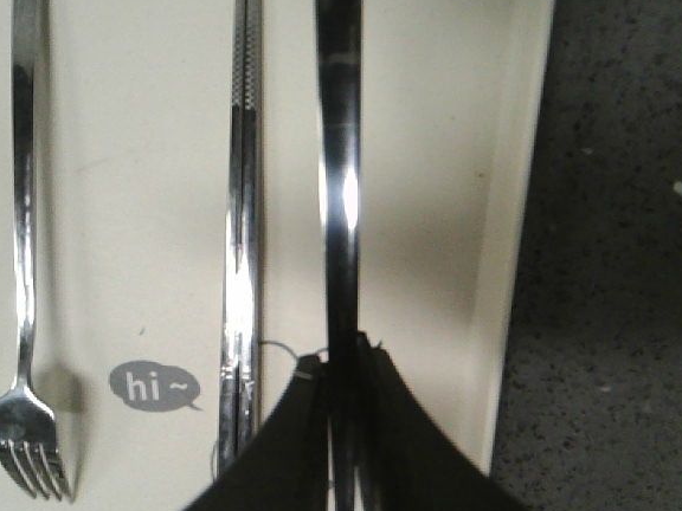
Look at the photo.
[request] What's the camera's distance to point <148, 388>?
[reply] around 0.204 m
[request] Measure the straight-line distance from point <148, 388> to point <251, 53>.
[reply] around 0.118 m
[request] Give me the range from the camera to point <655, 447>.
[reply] around 0.191 m
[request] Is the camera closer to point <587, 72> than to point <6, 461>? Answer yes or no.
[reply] yes
